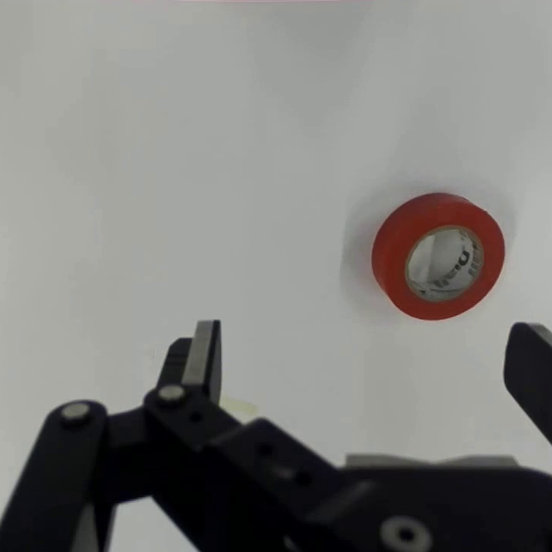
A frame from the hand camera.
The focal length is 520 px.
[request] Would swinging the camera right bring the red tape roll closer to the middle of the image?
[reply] Yes.
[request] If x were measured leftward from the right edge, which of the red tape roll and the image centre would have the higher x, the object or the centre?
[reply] The centre.
